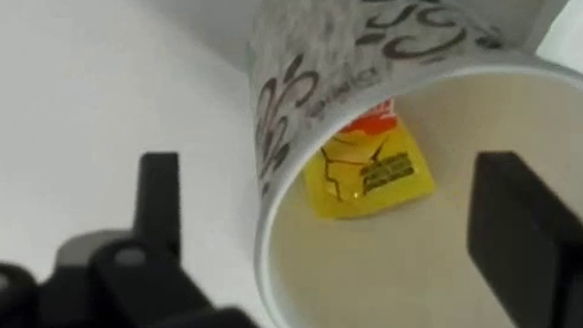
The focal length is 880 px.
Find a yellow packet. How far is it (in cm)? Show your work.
Position in the image: (374, 164)
Edges: (309, 203), (416, 144)
Size in pixels = sqrt((416 - 309)^2 + (203 - 144)^2) = 122 px
Physical size ≈ 3.3 cm
Distance = focal length * physical size / size in pixels = 880 * 3.3 / 122 = 23.8 cm
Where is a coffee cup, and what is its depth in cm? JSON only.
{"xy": [436, 114], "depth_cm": 24.2}
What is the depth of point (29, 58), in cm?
28.4
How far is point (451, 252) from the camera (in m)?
0.22
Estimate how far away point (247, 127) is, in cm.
30.1
